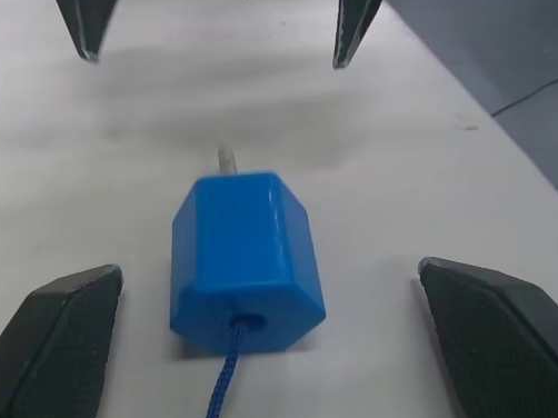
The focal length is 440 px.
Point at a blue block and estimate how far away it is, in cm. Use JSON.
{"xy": [243, 261], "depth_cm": 8.2}
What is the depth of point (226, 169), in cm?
13.6
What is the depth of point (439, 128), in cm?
14.4
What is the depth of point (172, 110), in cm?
15.8
